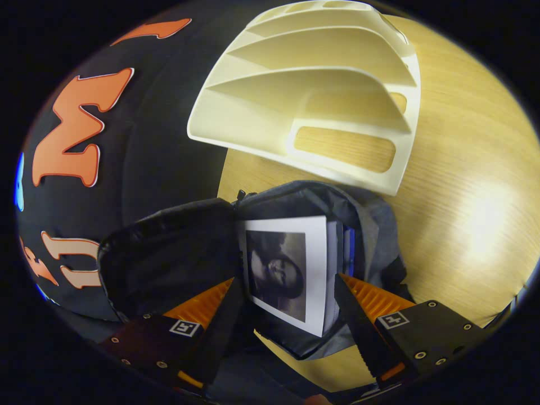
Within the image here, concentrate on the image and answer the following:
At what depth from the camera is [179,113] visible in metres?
0.409

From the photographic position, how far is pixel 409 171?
0.158 m

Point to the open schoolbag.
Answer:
[368, 225]

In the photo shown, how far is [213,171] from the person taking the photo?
59.2 centimetres

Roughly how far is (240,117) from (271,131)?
2.44 inches

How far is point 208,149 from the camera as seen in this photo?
1.798ft

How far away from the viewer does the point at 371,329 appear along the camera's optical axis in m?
0.057

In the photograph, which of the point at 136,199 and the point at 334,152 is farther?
the point at 136,199

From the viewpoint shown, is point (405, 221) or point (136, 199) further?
point (136, 199)

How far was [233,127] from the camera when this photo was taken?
0.243 meters

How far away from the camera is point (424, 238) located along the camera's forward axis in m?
0.143

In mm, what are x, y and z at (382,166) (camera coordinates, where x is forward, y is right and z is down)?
(183, 136, -51)

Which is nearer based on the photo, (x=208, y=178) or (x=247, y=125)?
(x=247, y=125)

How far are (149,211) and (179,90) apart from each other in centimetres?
43.5

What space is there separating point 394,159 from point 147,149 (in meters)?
0.559

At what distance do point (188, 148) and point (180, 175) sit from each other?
10.2 cm

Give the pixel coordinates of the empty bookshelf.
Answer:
[313,84]

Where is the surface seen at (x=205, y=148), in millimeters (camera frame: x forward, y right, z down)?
(538, -214, -199)

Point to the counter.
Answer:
(470, 197)

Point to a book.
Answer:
[287,269]

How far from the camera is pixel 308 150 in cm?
27.3
